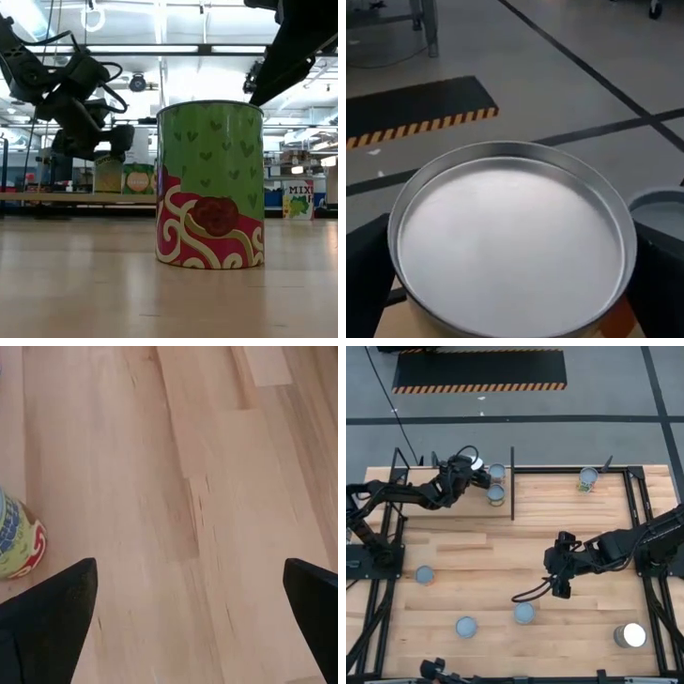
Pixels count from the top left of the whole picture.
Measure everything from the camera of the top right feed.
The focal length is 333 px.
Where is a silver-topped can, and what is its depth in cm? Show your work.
Position in the image: (511, 235)
Opposite edges: (389, 248), (636, 248)
Size in the image = 636 - 389 = 247 px
True size ≈ 6.7 cm
Depth = focal length × true size / size in the image = 333 × 6.7 / 247 = 9.0 cm
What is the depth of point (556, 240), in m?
0.094
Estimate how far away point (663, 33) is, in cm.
266.7
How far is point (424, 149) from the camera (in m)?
1.627
